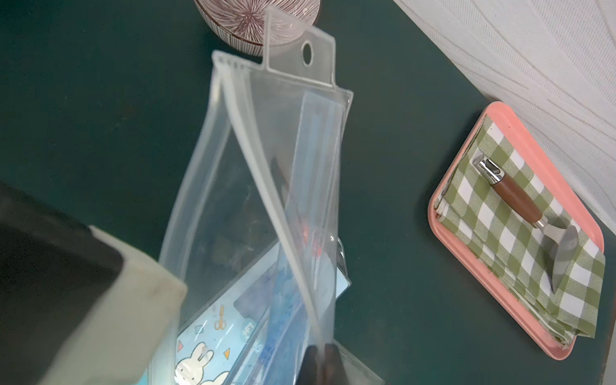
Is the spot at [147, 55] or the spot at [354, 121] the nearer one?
the spot at [147, 55]
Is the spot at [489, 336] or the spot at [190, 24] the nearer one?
the spot at [190, 24]
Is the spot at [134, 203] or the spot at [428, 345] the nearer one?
the spot at [134, 203]
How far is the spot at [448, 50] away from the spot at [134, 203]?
around 43.6 cm
